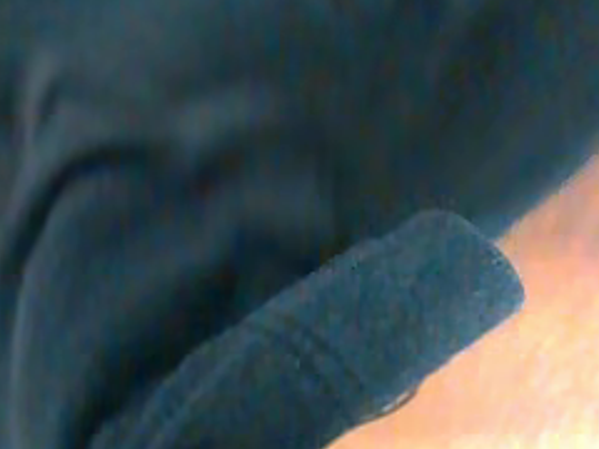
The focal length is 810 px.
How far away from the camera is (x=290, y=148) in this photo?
0.347 m

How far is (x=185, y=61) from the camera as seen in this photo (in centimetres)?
35.7

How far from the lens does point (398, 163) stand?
343mm

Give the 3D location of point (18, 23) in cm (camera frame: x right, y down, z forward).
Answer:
(-13.2, -9.6, 36.7)

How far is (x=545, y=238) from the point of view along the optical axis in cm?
33.4

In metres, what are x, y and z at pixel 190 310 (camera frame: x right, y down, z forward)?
(-0.045, 0.035, 0.328)

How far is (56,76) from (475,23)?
0.178 meters

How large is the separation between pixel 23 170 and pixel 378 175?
152 mm

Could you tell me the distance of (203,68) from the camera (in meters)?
0.355

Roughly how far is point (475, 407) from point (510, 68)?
0.133 meters

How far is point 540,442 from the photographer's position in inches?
12.56

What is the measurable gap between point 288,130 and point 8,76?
0.132 meters

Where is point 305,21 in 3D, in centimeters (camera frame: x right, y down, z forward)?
(0.1, -8.7, 35.8)

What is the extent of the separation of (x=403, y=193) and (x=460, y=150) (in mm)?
27

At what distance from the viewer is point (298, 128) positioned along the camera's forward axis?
34.9cm

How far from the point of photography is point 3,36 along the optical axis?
36.7 cm

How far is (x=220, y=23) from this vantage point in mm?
360

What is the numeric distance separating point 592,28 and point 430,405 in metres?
0.158
